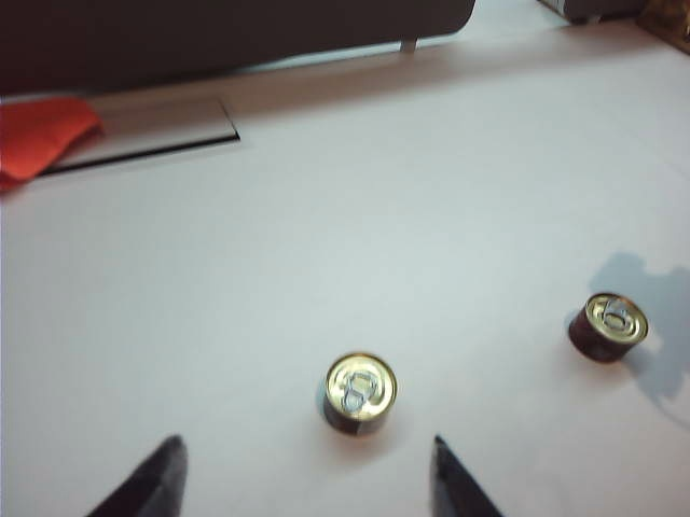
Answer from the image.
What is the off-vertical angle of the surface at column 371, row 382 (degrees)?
76

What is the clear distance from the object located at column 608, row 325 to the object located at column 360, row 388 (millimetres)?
187

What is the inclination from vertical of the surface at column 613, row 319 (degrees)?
90

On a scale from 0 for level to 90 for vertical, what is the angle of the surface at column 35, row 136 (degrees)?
10

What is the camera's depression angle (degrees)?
50

